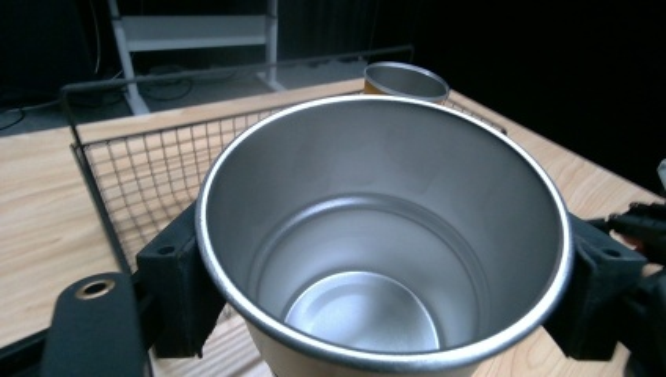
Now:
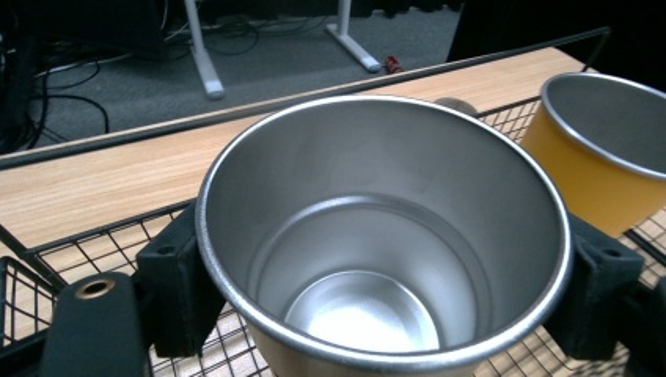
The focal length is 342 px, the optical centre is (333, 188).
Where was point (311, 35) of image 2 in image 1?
[242, 82]
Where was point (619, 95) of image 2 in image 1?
[411, 75]
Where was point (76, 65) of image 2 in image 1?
out of view
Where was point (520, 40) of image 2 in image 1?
hidden
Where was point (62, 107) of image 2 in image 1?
out of view
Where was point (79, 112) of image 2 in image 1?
hidden
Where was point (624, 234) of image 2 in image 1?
hidden
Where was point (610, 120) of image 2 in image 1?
[410, 89]
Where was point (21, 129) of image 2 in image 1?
out of view
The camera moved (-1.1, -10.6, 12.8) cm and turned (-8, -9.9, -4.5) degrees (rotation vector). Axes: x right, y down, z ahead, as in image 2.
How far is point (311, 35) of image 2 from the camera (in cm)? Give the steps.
Match in image 1: (242, 82)
Lens distortion: small
Corrected for the turn = (242, 82) rotated by (8, 9.9, 4.5) degrees = (310, 26)
Parallax in y = 26 - 35 = -9 px, too small to triangulate
Estimated depth: about 182.9 cm
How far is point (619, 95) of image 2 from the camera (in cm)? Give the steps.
Match in image 1: (411, 75)
Lens distortion: small
Corrected for the turn = (411, 75) rotated by (8, 9.9, 4.5) degrees = (495, 20)
Parallax in x = 495 - 619 = -124 px
Pixels from centre = 495 - 333 = 162 px
Depth = (focal length * move right - pixels from centre * move ahead) / parallax = (342 * (-1.1) - 162 * 12.8) / (-124) = (-376.2 - 2073.6) / (-124) = -2449.8 / (-124) = 19.8 cm
